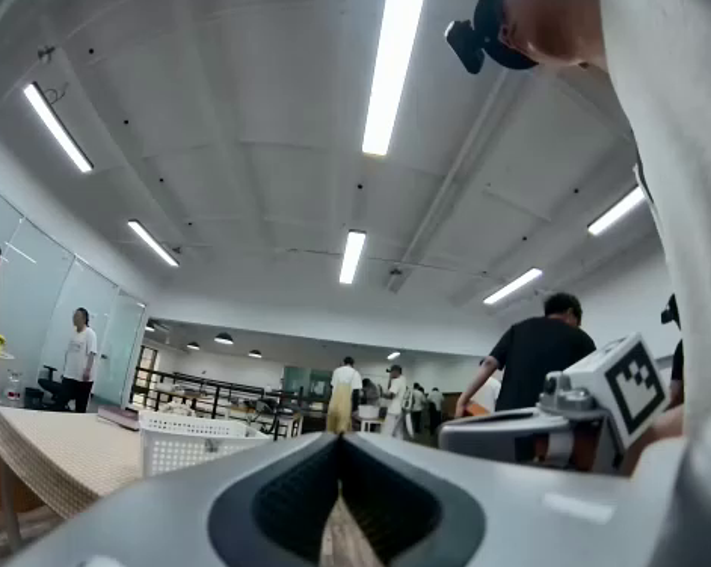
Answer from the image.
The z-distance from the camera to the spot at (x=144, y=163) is 237 cm.
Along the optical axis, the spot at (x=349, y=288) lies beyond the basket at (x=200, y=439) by 443 cm.
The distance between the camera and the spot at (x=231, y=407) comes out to 251 cm.
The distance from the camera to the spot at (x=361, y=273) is 476 cm.
